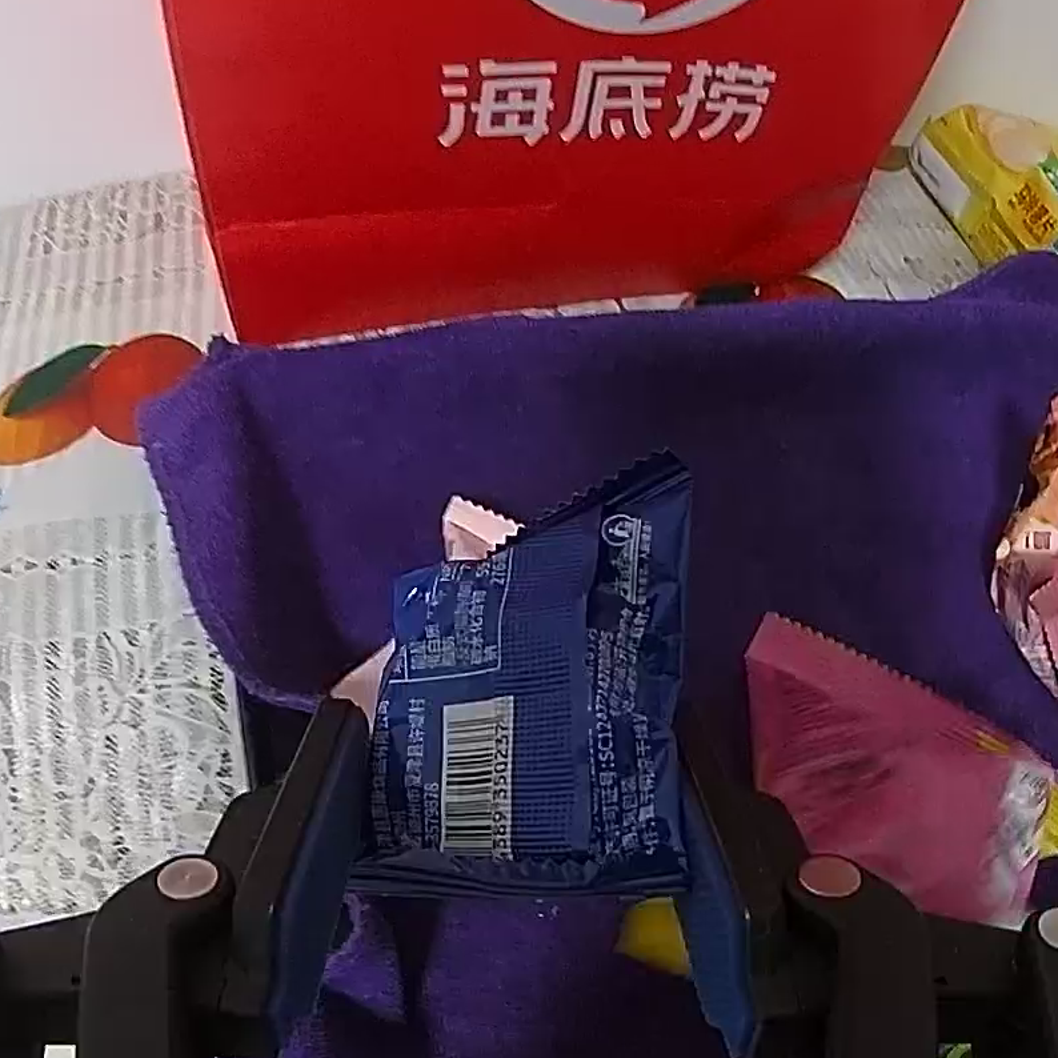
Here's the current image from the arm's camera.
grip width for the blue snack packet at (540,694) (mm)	42
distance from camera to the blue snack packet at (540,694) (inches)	4.2
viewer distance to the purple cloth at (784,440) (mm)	250
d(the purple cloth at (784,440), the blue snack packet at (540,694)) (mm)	174
